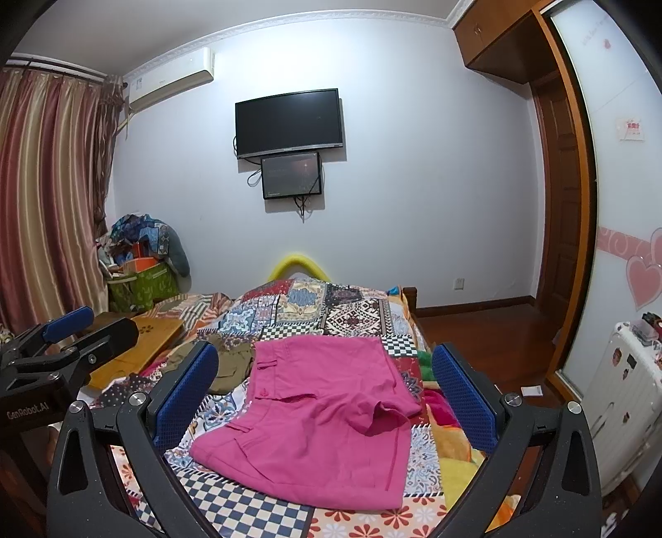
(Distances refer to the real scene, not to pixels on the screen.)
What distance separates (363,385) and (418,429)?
0.155 meters

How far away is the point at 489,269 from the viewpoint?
5.854ft

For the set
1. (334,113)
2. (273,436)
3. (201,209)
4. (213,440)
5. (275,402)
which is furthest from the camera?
(201,209)

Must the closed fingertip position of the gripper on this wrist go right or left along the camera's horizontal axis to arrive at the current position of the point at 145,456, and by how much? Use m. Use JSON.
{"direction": "left", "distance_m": 0.047}

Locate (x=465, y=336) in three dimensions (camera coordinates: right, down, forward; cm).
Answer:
(100.4, 42.8, 156.9)

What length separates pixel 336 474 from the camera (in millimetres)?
289

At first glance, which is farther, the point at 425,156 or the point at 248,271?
the point at 248,271

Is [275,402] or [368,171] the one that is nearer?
[275,402]

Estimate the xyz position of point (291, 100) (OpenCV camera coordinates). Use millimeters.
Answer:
(-215, -1176, 1415)

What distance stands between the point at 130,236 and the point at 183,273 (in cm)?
52.5

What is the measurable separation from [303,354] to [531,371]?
1.424 meters

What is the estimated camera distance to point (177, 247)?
1.692 m

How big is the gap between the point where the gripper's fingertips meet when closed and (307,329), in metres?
0.704

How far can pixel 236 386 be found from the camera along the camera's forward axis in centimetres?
53.9

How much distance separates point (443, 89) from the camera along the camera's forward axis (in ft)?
4.497

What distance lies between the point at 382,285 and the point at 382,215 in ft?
1.671

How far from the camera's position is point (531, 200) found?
156.8 cm

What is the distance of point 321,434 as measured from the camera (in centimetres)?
36.9

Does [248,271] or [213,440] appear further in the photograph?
[248,271]

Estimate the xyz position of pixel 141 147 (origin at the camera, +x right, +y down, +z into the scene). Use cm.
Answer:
(-154.8, -109.1, 157.1)

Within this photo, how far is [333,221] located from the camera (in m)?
1.725

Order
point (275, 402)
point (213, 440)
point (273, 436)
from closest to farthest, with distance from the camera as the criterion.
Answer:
point (213, 440) → point (273, 436) → point (275, 402)

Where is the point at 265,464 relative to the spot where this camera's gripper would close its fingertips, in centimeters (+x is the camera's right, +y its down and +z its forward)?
(-8.1, 22.6, 14.9)

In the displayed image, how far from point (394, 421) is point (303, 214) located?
1.512 meters

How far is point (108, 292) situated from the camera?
1390 mm

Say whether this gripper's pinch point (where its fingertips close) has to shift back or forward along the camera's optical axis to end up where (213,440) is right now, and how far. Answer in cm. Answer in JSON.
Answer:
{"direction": "forward", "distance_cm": 17.8}

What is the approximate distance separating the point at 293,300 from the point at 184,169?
147.0cm
